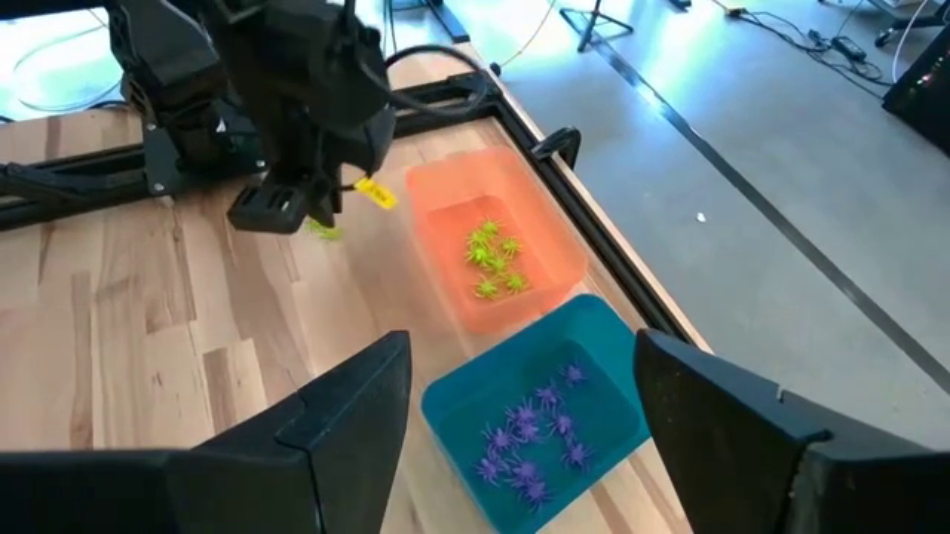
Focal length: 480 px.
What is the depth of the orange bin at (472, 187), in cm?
51.3
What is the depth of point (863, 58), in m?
2.61
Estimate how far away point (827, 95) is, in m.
2.37
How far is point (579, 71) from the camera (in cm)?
231.4
